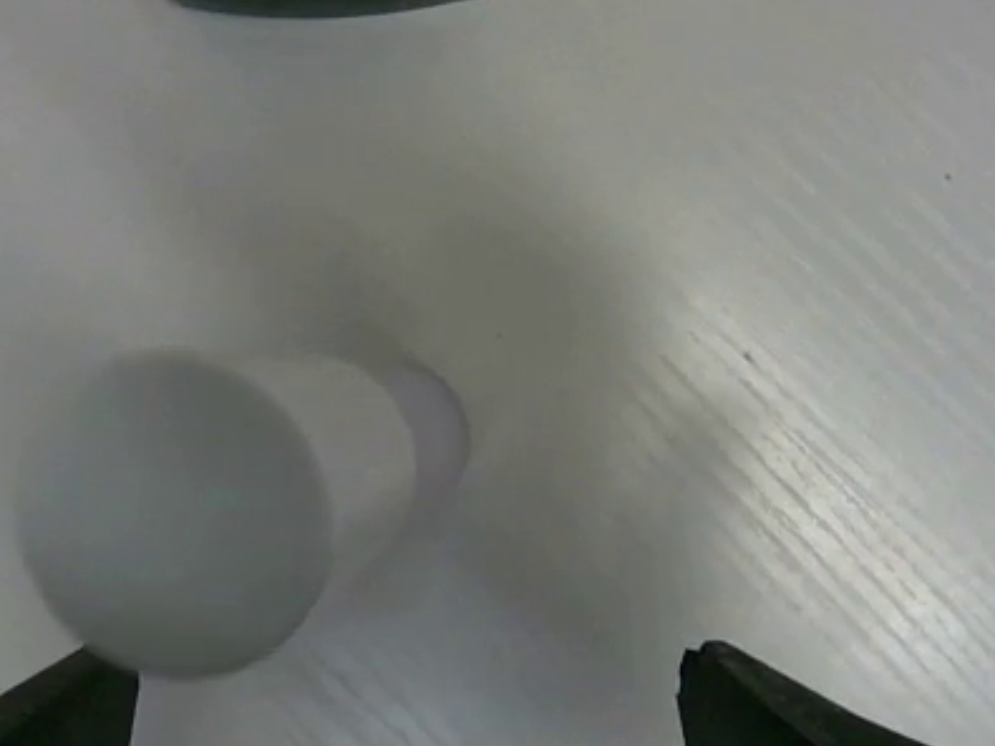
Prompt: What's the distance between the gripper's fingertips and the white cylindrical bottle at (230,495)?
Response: roughly 6.3 centimetres

